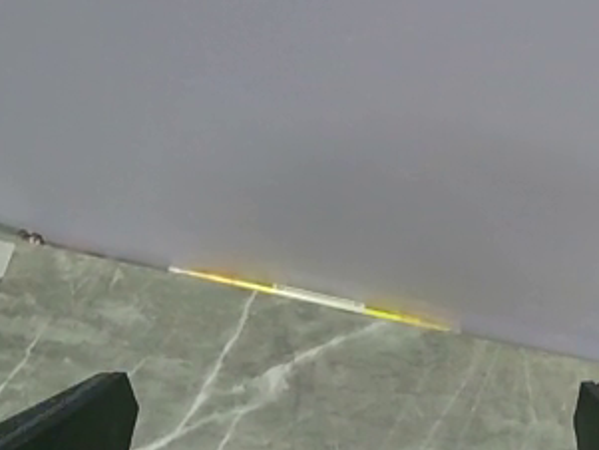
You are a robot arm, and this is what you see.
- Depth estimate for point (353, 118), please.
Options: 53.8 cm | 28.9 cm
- 28.9 cm
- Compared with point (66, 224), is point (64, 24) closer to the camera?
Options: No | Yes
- Yes
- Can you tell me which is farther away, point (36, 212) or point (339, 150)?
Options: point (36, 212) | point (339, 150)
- point (36, 212)
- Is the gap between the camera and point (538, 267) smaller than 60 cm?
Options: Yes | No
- Yes
